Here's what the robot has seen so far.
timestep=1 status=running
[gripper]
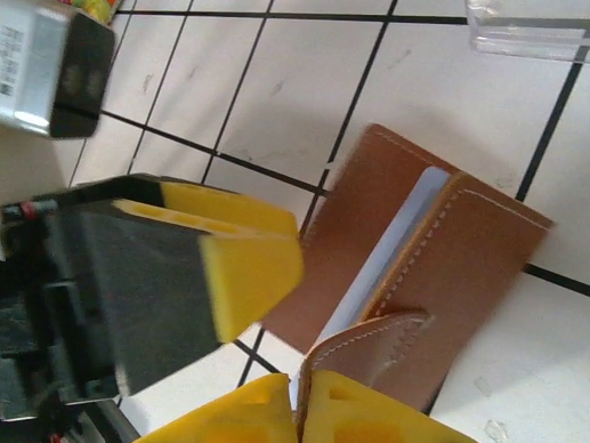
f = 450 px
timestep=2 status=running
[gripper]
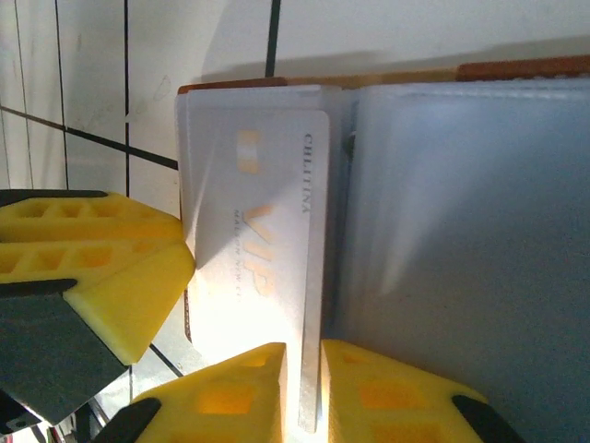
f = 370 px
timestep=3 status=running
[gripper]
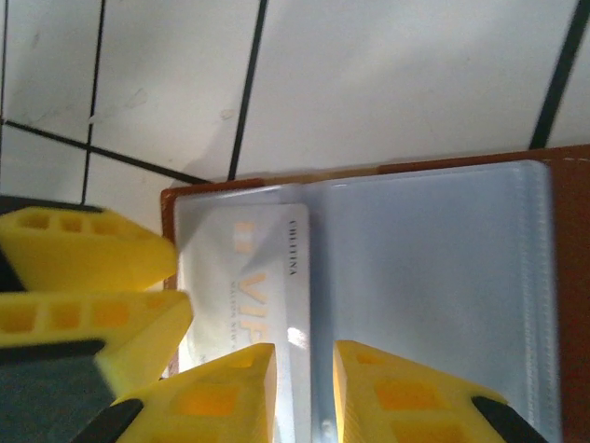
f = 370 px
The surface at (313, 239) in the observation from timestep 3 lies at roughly 13 cm from the camera.
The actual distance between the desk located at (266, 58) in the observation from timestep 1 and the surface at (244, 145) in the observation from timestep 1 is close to 6 cm.
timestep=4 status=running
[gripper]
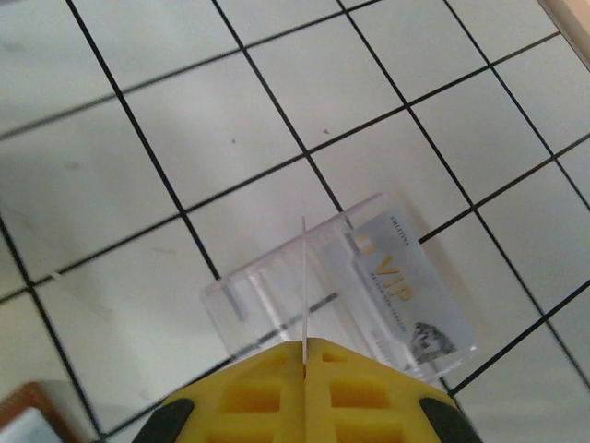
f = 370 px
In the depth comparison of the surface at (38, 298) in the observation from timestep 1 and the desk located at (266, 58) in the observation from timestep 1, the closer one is the surface at (38, 298) in the observation from timestep 1.
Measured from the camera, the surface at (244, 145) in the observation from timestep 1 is 30 cm away.
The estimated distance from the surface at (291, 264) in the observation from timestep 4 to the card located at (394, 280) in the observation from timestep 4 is 7 cm.
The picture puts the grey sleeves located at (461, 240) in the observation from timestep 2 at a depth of 8 cm.
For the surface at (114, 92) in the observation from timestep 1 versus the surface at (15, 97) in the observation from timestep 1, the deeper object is the surface at (114, 92) in the observation from timestep 1.
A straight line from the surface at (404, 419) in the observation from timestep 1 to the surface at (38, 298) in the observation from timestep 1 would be 12 cm long.
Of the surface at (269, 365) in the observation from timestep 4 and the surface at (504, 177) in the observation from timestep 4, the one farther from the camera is the surface at (504, 177) in the observation from timestep 4.
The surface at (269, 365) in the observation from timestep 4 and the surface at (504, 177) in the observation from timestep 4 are 30 cm apart.
